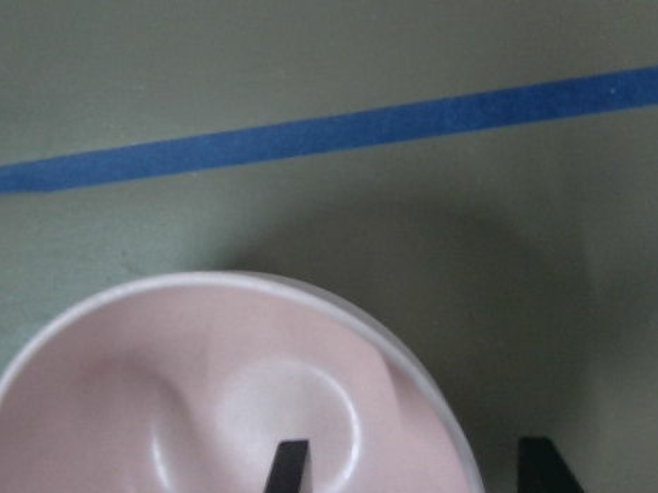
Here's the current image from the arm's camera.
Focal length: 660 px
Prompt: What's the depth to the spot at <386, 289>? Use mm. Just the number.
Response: 190

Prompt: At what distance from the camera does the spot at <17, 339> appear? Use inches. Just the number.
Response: 8.5

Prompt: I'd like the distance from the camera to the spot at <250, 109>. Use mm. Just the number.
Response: 189

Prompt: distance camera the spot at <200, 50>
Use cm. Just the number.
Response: 18.9

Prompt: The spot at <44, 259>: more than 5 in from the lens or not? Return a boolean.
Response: True

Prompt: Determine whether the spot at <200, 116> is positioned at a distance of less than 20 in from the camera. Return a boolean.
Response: True

